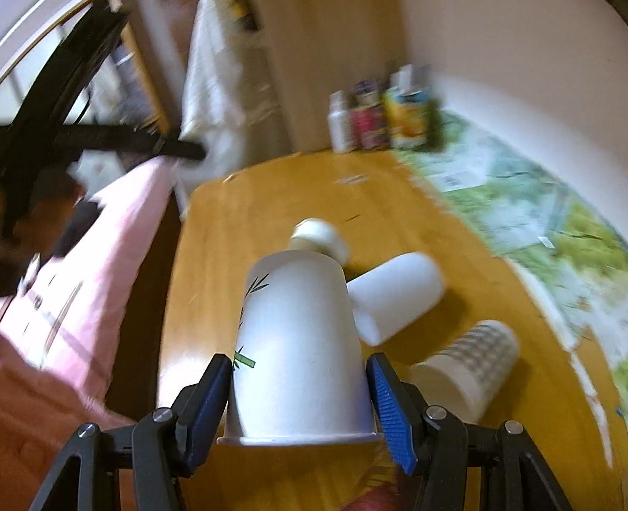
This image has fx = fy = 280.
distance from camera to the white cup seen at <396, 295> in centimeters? 23.1 cm
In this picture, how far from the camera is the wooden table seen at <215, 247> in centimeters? 41.4 cm
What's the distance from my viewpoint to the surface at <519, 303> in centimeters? 25.1 cm
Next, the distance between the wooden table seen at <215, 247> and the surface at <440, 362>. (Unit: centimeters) 35.2 cm
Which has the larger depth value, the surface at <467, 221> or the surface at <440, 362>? the surface at <467, 221>
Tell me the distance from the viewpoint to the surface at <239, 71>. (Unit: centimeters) 51.6 cm
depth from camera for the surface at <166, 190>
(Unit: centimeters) 160.6 cm
